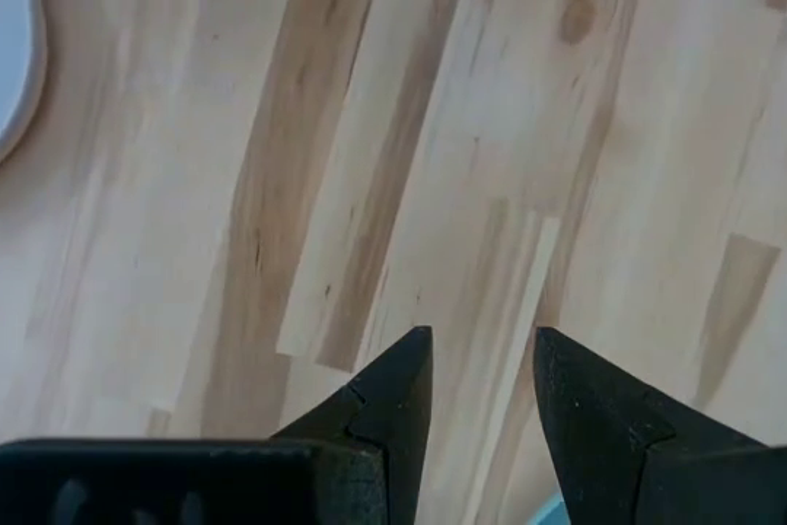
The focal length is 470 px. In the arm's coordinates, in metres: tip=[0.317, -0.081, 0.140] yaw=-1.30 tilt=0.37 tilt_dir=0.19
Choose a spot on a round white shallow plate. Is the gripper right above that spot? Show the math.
Round white shallow plate: pixel (10, 64)
Going straight down, the gripper lands at: (456, 305)
Error right in the picture ≈ -0.235 m
Error up in the picture ≈ 0.129 m
Picture right, in the arm's axes = (cos(yaw), sin(yaw)) = (cos(-1.30), sin(-1.30)) = (0.267, -0.964)
Picture up, in the arm's axes = (-sin(yaw), cos(yaw)) = (0.964, 0.267)
Move = error right × picture right + error up × picture up = -0.235 × (0.267, -0.964) + 0.129 × (0.964, 0.267) = (0.062, 0.261) m
Goal = tip + move = (0.317, -0.081) + (0.062, 0.261) = (0.379, 0.180) m
Distance to move = √(0.062² + 0.261²) = 0.268 m
Lined up (within 0.02 m)? 0.268 ≥ 0.02, so no
